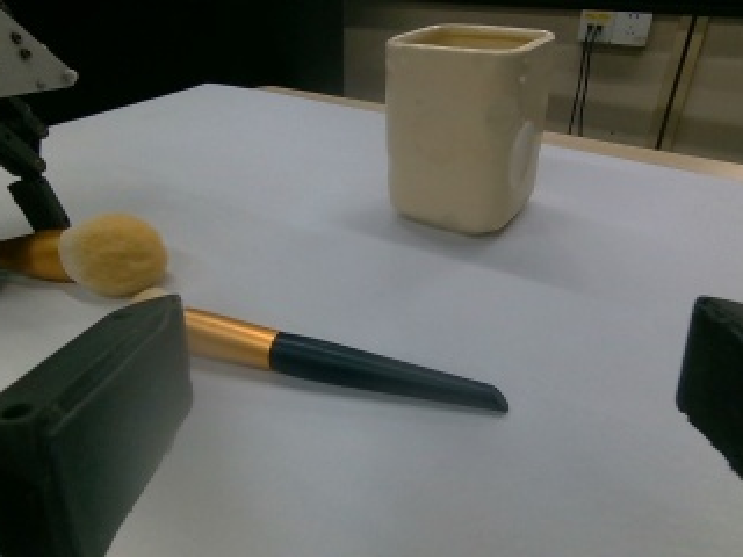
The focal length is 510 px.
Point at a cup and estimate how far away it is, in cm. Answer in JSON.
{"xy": [467, 70], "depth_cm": 25.6}
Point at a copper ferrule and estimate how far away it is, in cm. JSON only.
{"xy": [233, 342], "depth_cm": 21.4}
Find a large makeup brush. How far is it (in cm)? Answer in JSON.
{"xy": [105, 254], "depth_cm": 24.9}
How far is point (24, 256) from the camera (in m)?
0.272
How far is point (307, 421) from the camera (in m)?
0.196
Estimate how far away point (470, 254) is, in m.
0.296
